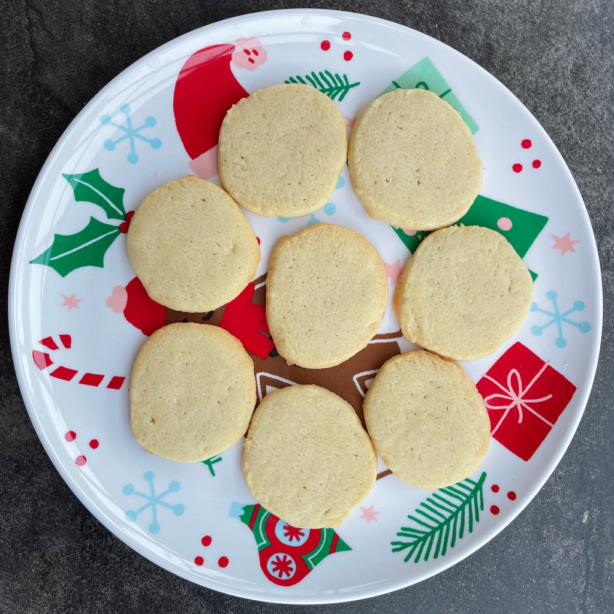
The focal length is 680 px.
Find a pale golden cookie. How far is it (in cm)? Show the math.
Position in the image: (324, 295)
Endpoints: (312, 367), (336, 226)
Size in the image = sqrt((336 - 312)^2 + (367 - 226)^2) = 143 px
Actual size: about 6.3 cm
Depth = focal length * actual size / size in the image = 680 * 6.3 / 143 = 30.0 cm
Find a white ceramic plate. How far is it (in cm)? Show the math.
Position in the image: (117, 315)
Endpoints: (27, 207), (577, 423)
Size in the image = sqrt((577 - 27)^2 + (423 - 207)^2) = 591 px
Actual size: about 26.2 cm
Depth = focal length * actual size / size in the image = 680 * 26.2 / 591 = 30.1 cm
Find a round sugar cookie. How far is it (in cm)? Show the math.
Position in the image: (413, 160)
Endpoints: (380, 96), (448, 225)
Size in the image = sqrt((448 - 380)^2 + (225 - 96)^2) = 146 px
Actual size: about 6.4 cm
Depth = focal length * actual size / size in the image = 680 * 6.4 / 146 = 29.8 cm
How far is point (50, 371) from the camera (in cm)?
30.1
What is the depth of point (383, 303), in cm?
30.2
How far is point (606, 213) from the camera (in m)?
0.337
